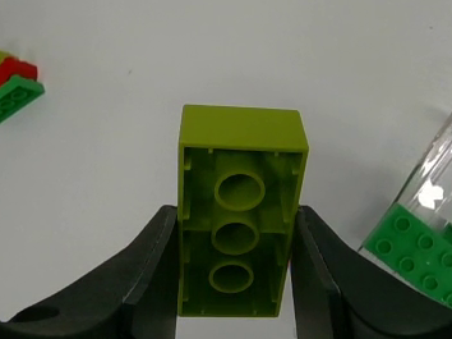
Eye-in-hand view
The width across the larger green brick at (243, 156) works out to 3.0 cm.
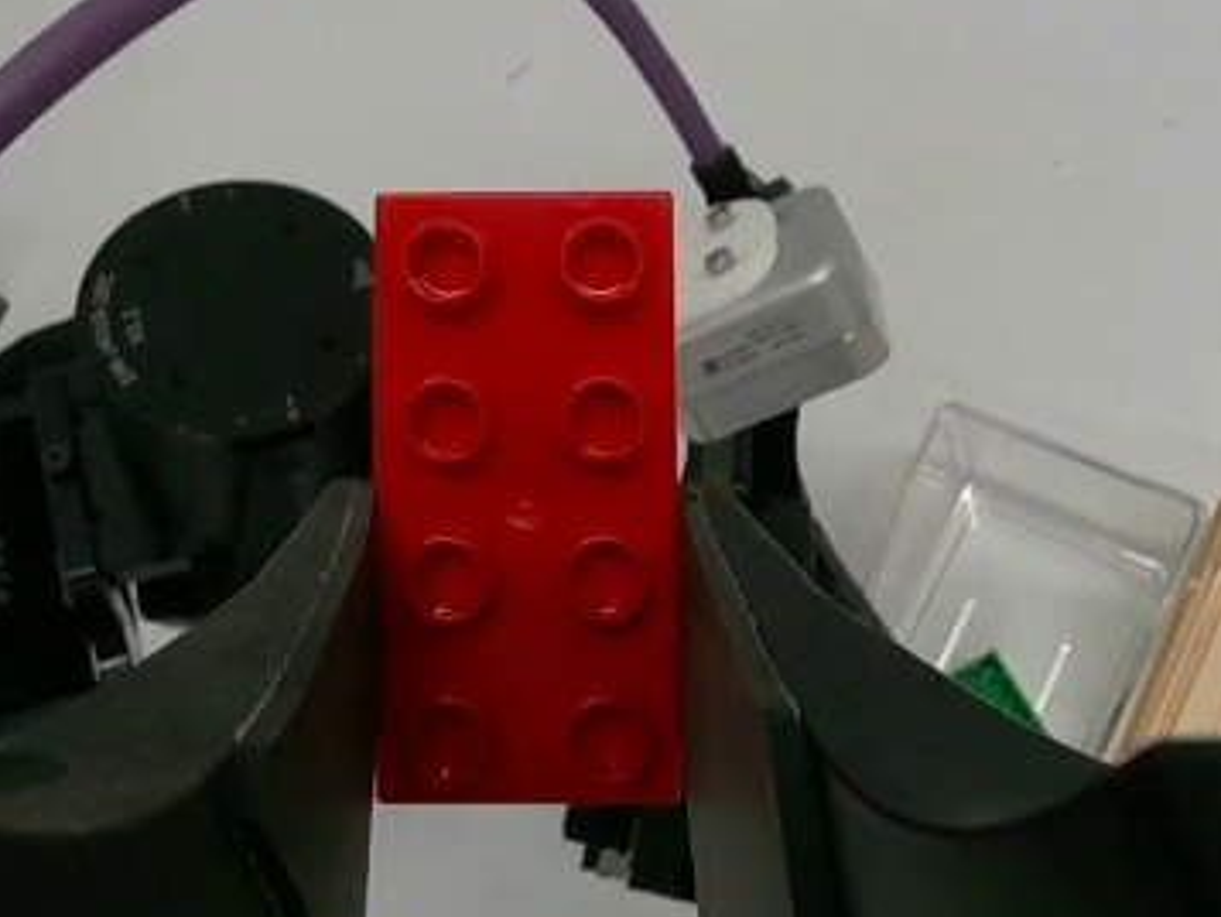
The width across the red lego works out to 3.0 cm.
